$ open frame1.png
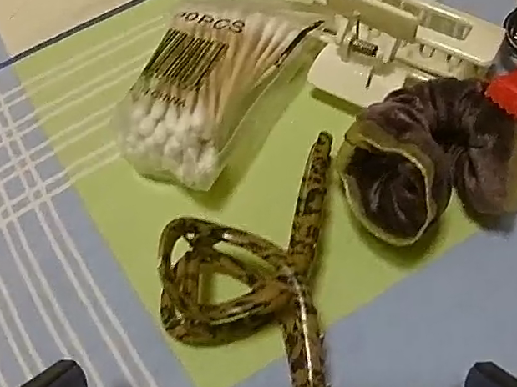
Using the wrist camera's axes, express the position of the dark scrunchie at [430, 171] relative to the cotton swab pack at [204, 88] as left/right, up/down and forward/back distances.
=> right by 6.7 cm, then down by 3.0 cm, then back by 3.2 cm
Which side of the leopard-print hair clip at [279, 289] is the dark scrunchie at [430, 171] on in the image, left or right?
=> right
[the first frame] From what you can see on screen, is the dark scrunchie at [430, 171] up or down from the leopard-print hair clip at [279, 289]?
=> up
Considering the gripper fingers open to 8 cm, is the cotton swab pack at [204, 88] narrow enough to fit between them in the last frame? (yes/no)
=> yes
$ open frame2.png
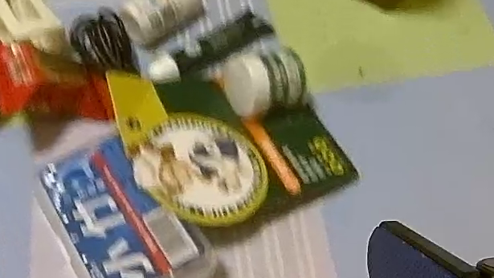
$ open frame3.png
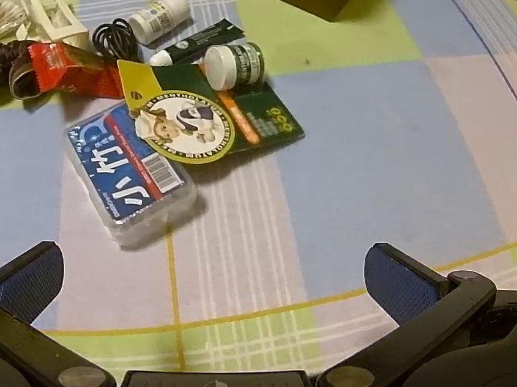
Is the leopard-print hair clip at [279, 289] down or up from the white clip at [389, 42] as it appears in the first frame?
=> down
